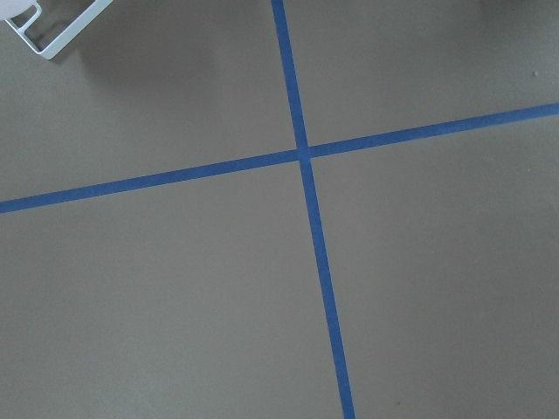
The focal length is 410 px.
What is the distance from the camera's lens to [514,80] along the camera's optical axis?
1.110ft

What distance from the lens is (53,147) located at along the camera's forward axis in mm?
348

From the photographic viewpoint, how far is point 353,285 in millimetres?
346

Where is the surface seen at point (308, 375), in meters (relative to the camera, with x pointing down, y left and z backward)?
(0.141, -0.025, -0.348)

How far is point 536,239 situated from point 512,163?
0.07 meters

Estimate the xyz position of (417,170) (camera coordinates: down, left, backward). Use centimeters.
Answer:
(-3.5, -11.6, -34.2)

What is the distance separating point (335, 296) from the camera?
0.35 meters

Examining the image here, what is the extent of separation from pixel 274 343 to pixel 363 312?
0.08 meters

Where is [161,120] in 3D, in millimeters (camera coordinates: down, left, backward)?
(-78, 101, -345)

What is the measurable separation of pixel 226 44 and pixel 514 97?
24.5 cm

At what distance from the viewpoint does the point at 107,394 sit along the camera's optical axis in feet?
1.16

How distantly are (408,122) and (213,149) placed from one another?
0.543 ft

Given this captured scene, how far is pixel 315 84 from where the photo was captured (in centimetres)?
34.2

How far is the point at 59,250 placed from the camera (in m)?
0.35

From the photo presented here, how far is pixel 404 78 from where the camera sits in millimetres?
340

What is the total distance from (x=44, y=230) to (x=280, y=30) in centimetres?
26.5

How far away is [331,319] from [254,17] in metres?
0.26

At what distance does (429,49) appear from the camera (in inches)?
13.35
